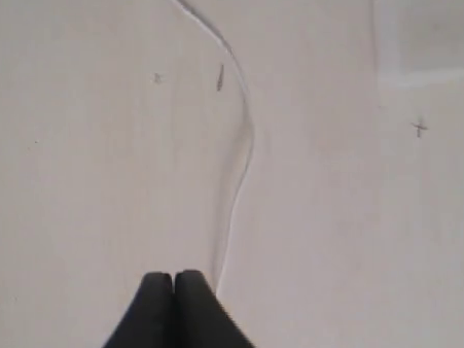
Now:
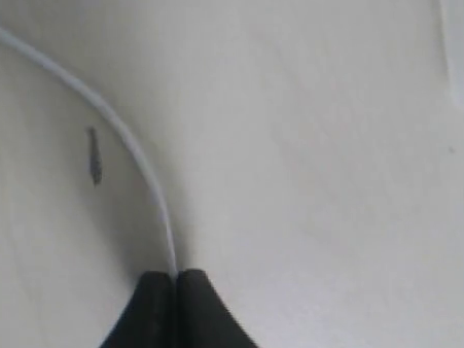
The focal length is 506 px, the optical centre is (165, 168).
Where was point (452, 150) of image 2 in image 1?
[378, 106]
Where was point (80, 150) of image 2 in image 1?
[215, 73]
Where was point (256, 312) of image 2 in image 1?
[277, 173]
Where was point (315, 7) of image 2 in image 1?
[325, 30]
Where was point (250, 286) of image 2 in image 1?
[277, 158]
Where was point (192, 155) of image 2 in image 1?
[263, 85]
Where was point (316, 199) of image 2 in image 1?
[314, 118]
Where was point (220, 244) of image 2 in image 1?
[267, 132]
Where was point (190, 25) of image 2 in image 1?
[273, 27]
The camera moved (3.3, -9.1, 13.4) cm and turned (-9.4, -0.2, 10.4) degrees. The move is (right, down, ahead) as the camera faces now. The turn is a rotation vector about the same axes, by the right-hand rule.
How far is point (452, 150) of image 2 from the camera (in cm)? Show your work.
Same point in image 1: (378, 106)
Lens distortion: small
Without the rotation = (378, 106) rotated by (9.4, 0.2, -10.4) degrees = (366, -20)
Shift in y = -20 − 150 = -170 px
Pixels from centre = -20 − 168 = -188 px
Depth = (focal length × move down − pixels from centre × move ahead) ÷ shift = (506 × (-9.1) − (-188) × 13.4) ÷ (-170) = (-4604.6 − (-2519.2)) ÷ (-170) = -2085.4 ÷ (-170) = 12.3 cm
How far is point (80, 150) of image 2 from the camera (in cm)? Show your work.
Same point in image 1: (215, 73)
Lens distortion: small
Without the rotation = (215, 73) rotated by (9.4, 0.2, -10.4) degrees = (193, -24)
Shift in y = -24 − 150 = -174 px
Pixels from centre = -24 − 168 = -192 px
Depth = (focal length × move down − pixels from centre × move ahead) ÷ shift = (506 × (-9.1) − (-192) × 13.4) ÷ (-174) = (-4604.6 − (-2572.8)) ÷ (-174) = -2031.8 ÷ (-174) = 11.7 cm
